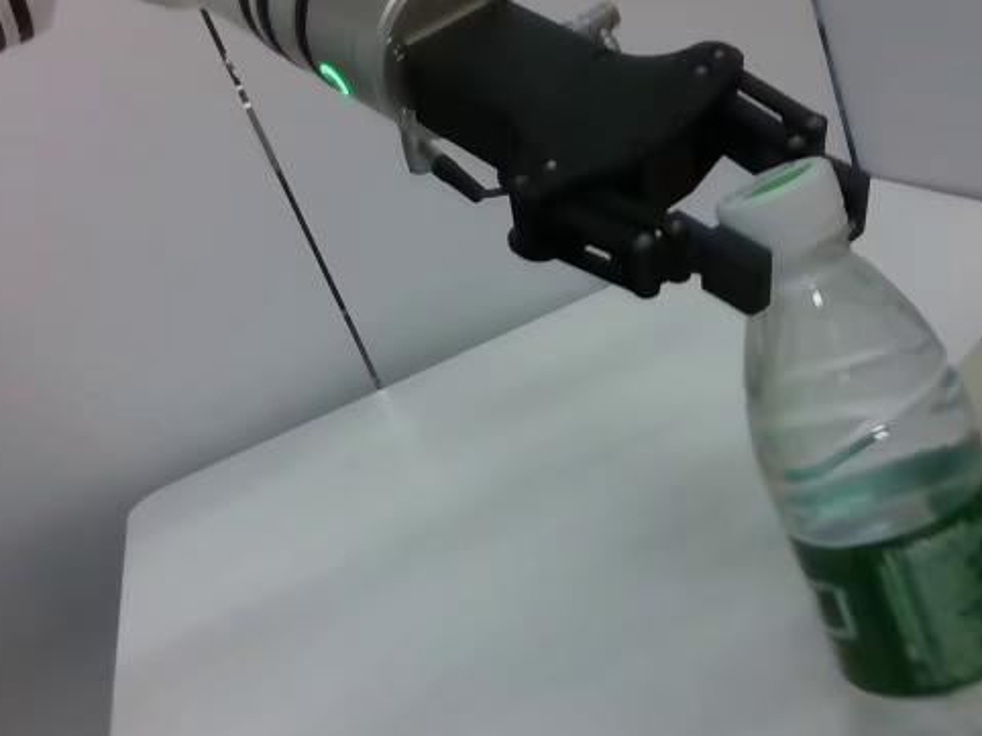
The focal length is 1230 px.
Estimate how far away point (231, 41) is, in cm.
81.1
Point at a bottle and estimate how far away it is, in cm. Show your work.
Pixel: (866, 441)
Opposite edges: (775, 499), (976, 432)
Apparent size = √((976 - 775)² + (499 - 432)²) = 212 px
Physical size ≈ 5.7 cm
Depth = focal length × physical size / apparent size = 1230 × 5.7 / 212 = 33.1 cm
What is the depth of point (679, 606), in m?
0.520
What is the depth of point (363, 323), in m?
0.903
